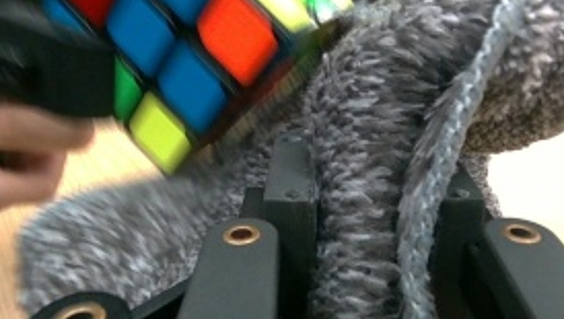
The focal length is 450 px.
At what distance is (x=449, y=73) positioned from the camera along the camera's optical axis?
0.079 m

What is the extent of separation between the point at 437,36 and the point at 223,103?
5.2 centimetres

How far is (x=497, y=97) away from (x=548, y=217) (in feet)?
1.100

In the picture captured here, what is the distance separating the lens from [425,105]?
8.0 cm

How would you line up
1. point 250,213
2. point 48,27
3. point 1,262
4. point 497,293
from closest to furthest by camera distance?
point 497,293, point 250,213, point 48,27, point 1,262

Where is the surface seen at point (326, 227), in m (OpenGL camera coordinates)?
(0.008, -0.012, -0.081)

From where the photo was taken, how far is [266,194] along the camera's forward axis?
0.078m

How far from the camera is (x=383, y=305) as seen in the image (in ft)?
0.250

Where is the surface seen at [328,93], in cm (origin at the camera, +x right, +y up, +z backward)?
(0.9, 1.3, -8.6)

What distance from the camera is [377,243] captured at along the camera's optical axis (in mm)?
77

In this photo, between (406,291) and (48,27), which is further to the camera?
(48,27)

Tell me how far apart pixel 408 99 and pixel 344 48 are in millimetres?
16

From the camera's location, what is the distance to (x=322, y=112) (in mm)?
87

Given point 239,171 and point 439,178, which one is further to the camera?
point 239,171

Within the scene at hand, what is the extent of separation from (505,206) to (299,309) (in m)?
0.344

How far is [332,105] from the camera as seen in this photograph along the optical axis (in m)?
0.085

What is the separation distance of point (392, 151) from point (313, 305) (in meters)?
0.031

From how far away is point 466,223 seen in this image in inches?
2.93

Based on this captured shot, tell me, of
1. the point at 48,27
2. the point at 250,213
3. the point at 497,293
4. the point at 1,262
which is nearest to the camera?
the point at 497,293

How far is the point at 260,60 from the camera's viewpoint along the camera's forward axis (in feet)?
0.327

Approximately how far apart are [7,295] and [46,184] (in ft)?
0.365

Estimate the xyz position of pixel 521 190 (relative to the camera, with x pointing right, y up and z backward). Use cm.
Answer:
(21.9, -2.8, -39.3)
